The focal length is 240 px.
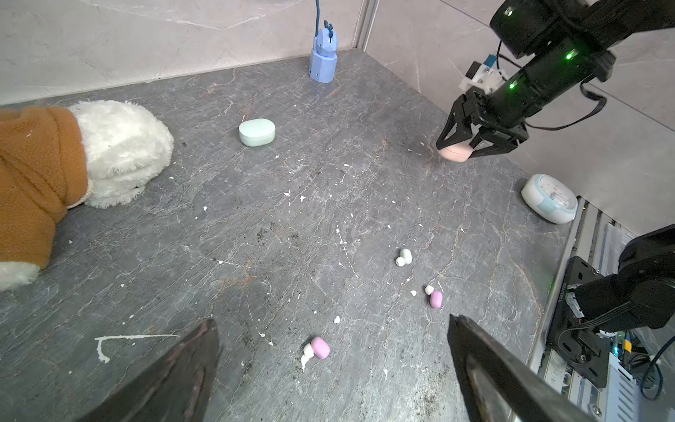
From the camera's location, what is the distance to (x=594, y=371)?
1.019 feet

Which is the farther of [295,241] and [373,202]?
[373,202]

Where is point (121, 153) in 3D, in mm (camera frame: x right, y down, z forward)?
(-210, -42, 229)

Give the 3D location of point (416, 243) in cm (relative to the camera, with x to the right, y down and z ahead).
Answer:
(12.3, 6.4, 36.8)

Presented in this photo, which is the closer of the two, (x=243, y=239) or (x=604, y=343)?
(x=243, y=239)

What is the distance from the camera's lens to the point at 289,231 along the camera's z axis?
0.328 meters

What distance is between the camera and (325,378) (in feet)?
0.795

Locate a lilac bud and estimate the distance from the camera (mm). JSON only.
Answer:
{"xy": [320, 347], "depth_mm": 245}

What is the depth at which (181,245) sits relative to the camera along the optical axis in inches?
11.18

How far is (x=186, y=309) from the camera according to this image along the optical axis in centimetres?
24.9

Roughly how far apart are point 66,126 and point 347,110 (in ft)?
1.436

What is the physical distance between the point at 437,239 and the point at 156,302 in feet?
1.248

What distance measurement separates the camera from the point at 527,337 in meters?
0.323

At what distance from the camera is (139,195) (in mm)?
306

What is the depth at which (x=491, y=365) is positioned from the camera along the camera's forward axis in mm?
70

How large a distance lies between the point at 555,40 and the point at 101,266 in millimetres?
560

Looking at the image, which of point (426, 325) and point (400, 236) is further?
point (400, 236)

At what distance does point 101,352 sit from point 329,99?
51.5 cm
